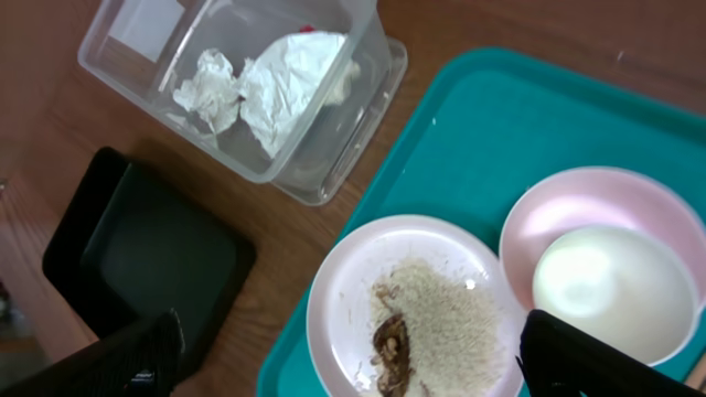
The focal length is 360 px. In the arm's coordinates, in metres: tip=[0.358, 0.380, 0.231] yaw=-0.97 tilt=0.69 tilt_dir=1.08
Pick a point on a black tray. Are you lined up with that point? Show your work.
Black tray: at (146, 258)
Spot straight below the gripper: (445, 281)
Gap right in the picture ≈ -0.366 m
Gap up in the picture ≈ 0.017 m
Picture right, in the arm's axes = (cos(yaw), sin(yaw)) = (cos(-0.97), sin(-0.97)) = (0.565, -0.825)
Picture up, in the arm's axes = (-sin(yaw), cos(yaw)) = (0.825, 0.565)
Move = gap right · picture right + gap up · picture up = -0.366 · (0.565, -0.825) + 0.017 · (0.825, 0.565) = (-0.193, 0.312) m
Goal = tip + move = (0.358, 0.380) + (-0.193, 0.312) = (0.165, 0.692) m
Distance to move = √((-0.193)² + 0.312²) = 0.367 m
Lined up (within 0.02 m)? 0.367 ≥ 0.02, so no
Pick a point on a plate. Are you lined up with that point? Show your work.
Plate: at (398, 237)
Spot straight below the gripper: (445, 281)
Gap right in the picture ≈ -0.039 m
Gap up in the picture ≈ 0.038 m
Picture right, in the arm's axes = (cos(yaw), sin(yaw)) = (cos(-0.97), sin(-0.97)) = (0.565, -0.825)
Picture up, in the arm's axes = (-sin(yaw), cos(yaw)) = (0.825, 0.565)
Move = gap right · picture right + gap up · picture up = -0.039 · (0.565, -0.825) + 0.038 · (0.825, 0.565) = (0.009, 0.054) m
Goal = tip + move = (0.358, 0.380) + (0.009, 0.054) = (0.367, 0.434) m
Distance to move = √(0.009² + 0.054²) = 0.055 m
Lined up (within 0.02 m)? 0.055 ≥ 0.02, so no
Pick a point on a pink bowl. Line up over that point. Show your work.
Pink bowl: at (587, 196)
Spot straight below the gripper: (445, 281)
Gap right in the picture ≈ 0.105 m
Gap up in the picture ≈ 0.064 m
Picture right, in the arm's axes = (cos(yaw), sin(yaw)) = (cos(-0.97), sin(-0.97)) = (0.565, -0.825)
Picture up, in the arm's axes = (-sin(yaw), cos(yaw)) = (0.825, 0.565)
Move = gap right · picture right + gap up · picture up = 0.105 · (0.565, -0.825) + 0.064 · (0.825, 0.565) = (0.112, -0.050) m
Goal = tip + move = (0.358, 0.380) + (0.112, -0.050) = (0.470, 0.330) m
Distance to move = √(0.112² + (-0.050)²) = 0.123 m
Lined up to begin with (within 0.02 m)? 0.123 ≥ 0.02, so no
